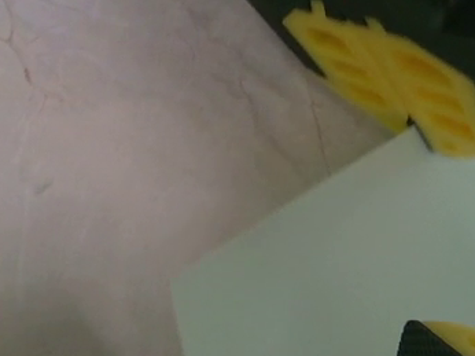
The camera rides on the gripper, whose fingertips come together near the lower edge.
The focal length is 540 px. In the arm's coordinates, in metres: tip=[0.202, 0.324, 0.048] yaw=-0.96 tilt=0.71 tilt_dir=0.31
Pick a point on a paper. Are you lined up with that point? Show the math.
Paper: at (293, 314)
Spot straight below the gripper: (140, 326)
Offset right in the image: about 0.039 m
Offset up in the image: about 0.002 m
Image right, in the arm's axes = (cos(yaw), sin(yaw)) = (cos(-0.96), sin(-0.96)) = (0.574, -0.819)
Image up, in the arm's axes = (-sin(yaw), cos(yaw)) = (0.819, 0.574)
Move = offset right * image right + offset up * image up = 0.039 * (0.574, -0.819) + 0.002 * (0.819, 0.574) = (0.024, -0.031) m
Target = tip + move = (0.202, 0.324) + (0.024, -0.031) = (0.226, 0.293) m
Length of the move = sqrt(0.024^2 + (-0.031)^2) = 0.039 m
Lined up (within 0.02 m)? 0.039 >= 0.02, so no
